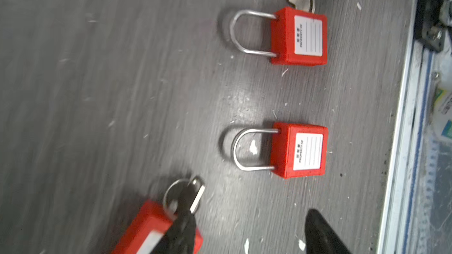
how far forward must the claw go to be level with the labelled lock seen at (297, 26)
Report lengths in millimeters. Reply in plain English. The axial distance from the jaws to the labelled lock seen at (297, 26) is 109 millimeters.
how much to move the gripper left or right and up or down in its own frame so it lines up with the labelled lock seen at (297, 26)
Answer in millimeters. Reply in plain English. The alignment correction needed for the labelled lock seen at (297, 26) in the end effector's frame is 39 millimeters to the right and 60 millimeters up.
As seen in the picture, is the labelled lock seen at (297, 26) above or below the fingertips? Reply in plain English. In the picture, the labelled lock seen at (297, 26) is above the fingertips.
